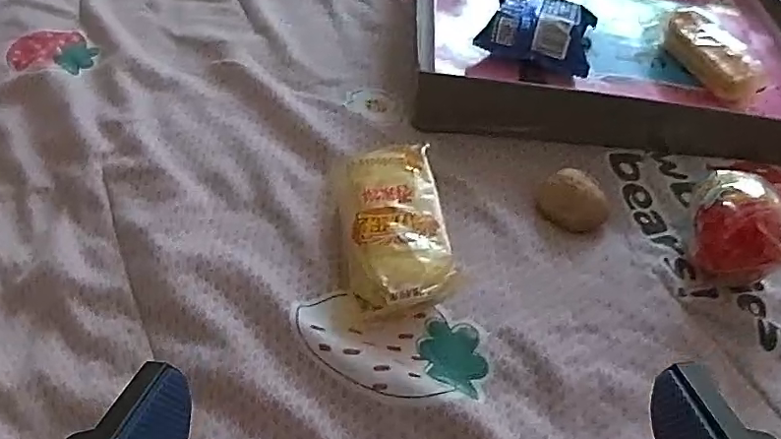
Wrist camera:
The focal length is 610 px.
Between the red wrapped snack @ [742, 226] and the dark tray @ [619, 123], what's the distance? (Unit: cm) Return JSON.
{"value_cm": 10.7}
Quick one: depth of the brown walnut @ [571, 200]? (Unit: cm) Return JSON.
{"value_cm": 29.1}
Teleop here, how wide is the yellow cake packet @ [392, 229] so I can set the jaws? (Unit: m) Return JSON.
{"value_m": 0.044}
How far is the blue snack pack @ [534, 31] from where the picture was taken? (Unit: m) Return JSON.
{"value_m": 0.360}
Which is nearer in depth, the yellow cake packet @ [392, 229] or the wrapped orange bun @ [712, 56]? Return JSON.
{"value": "yellow cake packet"}
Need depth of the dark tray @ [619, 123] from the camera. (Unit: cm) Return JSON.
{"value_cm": 33.3}
